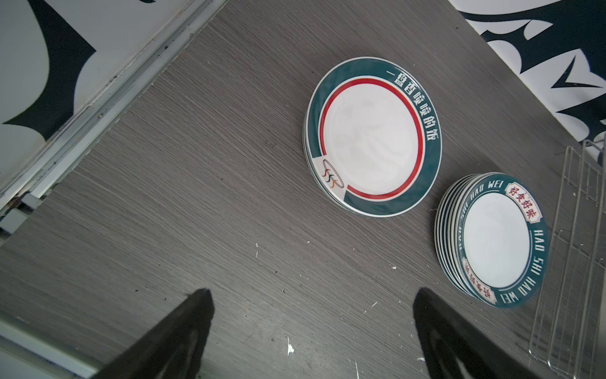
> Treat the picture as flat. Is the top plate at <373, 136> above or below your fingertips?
Above
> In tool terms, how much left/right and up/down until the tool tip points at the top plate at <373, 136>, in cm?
9.2 centimeters to the right; 0.6 centimeters up
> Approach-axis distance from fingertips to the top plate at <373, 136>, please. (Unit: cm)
About 23.3 centimeters
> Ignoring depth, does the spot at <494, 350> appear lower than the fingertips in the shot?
Yes
